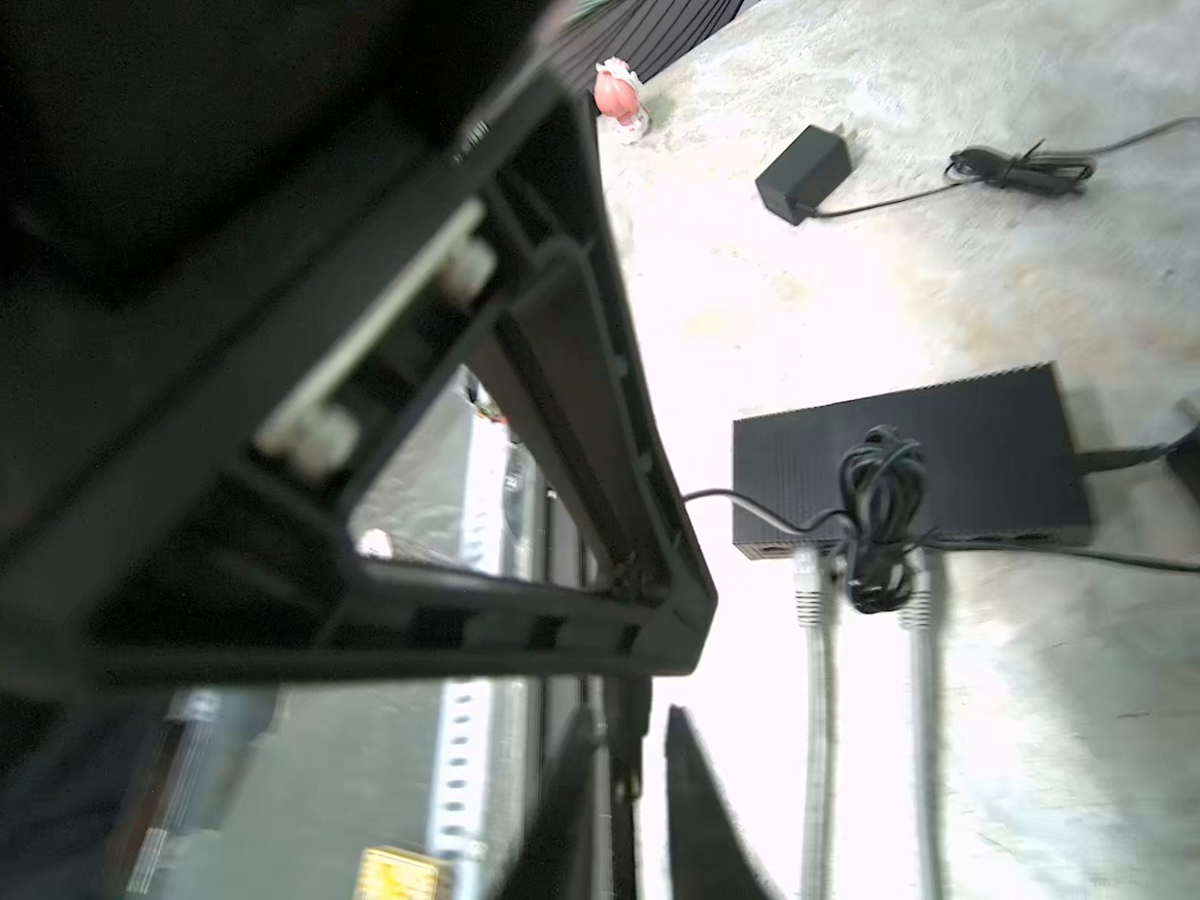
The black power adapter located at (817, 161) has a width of 3.9 centimeters.
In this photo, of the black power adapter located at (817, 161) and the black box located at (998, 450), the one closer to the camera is the black box.
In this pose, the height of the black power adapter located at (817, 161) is 2.6 centimeters.
